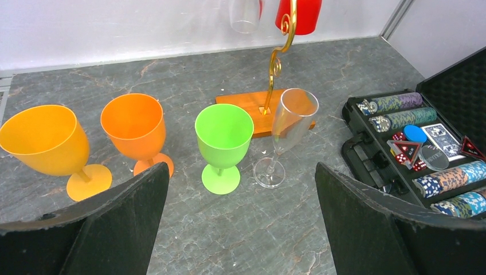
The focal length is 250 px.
- What's the remaining forward stroke to the green cup at (223, 126) in cm? Leave out the unit.
= 19.1
- Is the gripper going to be short of the orange cup at (132, 114) even after moving 39 centimeters in the direction it points? (Y/N)
= N
- I need to line up with the orange cup at (132, 114). How far sideways in cm? Leave out the unit. Count left as positive.
= +17.6
